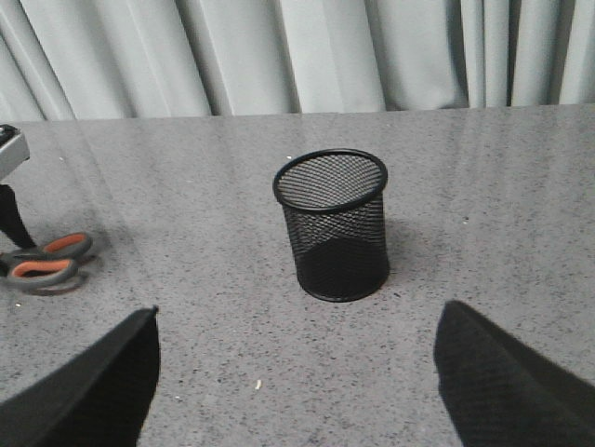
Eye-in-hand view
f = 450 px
Ignoring sideways offset, the scissors are ahead of the fingertips along the approach axis by 29.9 centimeters.
Relative to the gripper, the scissors are on the left.
